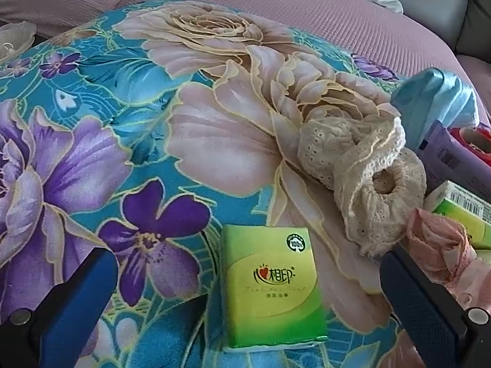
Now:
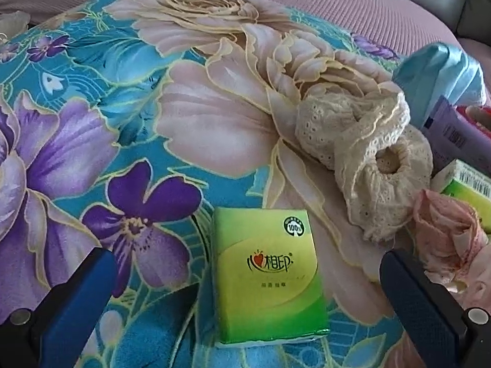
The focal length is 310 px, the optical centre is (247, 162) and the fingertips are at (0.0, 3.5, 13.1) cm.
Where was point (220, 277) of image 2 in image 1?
[228, 288]
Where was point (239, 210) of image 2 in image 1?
[246, 227]
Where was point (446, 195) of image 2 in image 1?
[438, 213]
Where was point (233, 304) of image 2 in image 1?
[241, 313]
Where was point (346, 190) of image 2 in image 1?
[344, 208]
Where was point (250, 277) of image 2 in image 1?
[255, 288]
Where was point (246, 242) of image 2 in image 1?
[252, 256]
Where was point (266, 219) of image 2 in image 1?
[270, 236]
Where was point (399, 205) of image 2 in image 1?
[393, 223]
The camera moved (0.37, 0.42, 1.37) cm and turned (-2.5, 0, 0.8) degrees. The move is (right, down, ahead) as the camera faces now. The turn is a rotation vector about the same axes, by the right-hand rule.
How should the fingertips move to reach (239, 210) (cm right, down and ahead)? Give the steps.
In image 1: (246, 227)
Lens distortion: small
Corrected for the turn = (246, 227) rotated by (2.5, 0, -0.8) degrees = (247, 213)
Shift in x = 247 − 239 = 8 px, too small to triangulate
Estimated depth ≈ 14.2 cm
Right of the camera = (x − centre x) × depth / focal length = (239 − 247) × 14.2 / 310 = -0.4 cm
Down from the camera = (y − centre y) × depth / focal length = (210 − 162) × 14.2 / 310 = 2.2 cm
Offset = (right, down, depth) − fingertips = (-0.4, 2.2, 14.2) − (0.0, 3.5, 13.1) = (-0.4, -1.3, 1.1) cm
Is that point where the fingertips would close? maybe
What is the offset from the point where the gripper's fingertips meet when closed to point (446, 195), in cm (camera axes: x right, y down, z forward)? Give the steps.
In image 1: (438, 213)
Lens distortion: too large to triangulate
Estimated depth ≈ 15.1 cm
Right of the camera ≈ 11.5 cm
Down from the camera ≈ 1.9 cm
Offset = (right, down, depth) − fingertips = (11.5, 1.9, 15.1) − (0.0, 3.5, 13.1) = (11.5, -1.6, 2.0) cm
Is that point where the fingertips would close? no
